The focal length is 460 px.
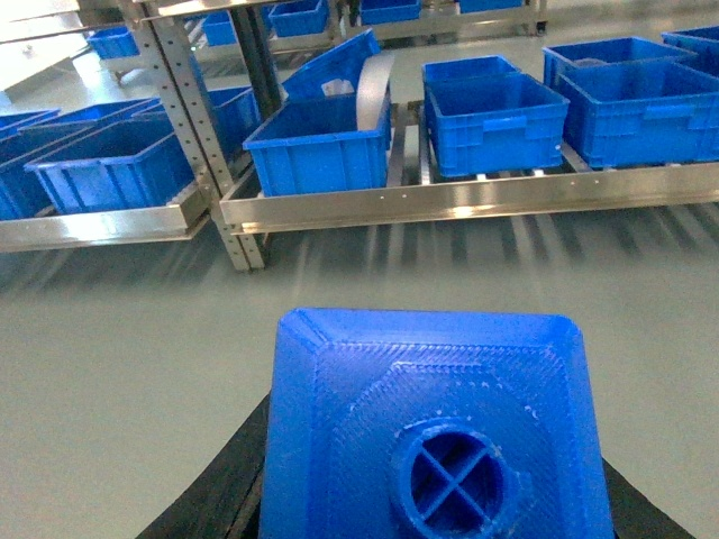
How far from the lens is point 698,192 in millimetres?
1106

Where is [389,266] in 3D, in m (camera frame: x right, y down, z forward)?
(0.067, -0.047, 1.533)

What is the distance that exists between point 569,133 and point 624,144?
0.704 feet

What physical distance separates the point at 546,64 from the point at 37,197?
185.4cm

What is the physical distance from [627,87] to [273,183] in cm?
115.4

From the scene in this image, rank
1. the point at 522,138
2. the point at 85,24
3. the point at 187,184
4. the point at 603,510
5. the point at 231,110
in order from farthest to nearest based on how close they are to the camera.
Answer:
the point at 231,110 > the point at 187,184 > the point at 522,138 > the point at 85,24 > the point at 603,510

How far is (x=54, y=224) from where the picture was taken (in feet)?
4.363

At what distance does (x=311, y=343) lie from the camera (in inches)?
2.60

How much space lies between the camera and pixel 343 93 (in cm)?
157.1

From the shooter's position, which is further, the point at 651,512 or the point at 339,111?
the point at 339,111

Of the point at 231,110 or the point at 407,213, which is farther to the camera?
the point at 231,110

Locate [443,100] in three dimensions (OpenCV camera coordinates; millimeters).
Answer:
(246, -604, 1510)

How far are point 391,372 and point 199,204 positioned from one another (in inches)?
55.85

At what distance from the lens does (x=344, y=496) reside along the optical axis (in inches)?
2.45

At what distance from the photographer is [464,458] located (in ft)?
0.209

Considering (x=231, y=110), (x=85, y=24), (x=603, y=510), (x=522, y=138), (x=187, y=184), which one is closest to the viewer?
(x=603, y=510)

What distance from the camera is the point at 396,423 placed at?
64mm

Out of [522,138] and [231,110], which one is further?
[231,110]

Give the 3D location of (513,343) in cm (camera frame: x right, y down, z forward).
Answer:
(2.1, 0.9, 6.6)

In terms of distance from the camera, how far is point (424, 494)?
2.54 inches

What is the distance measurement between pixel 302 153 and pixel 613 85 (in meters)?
1.035

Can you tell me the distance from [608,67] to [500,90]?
327mm

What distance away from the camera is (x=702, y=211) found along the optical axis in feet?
4.873
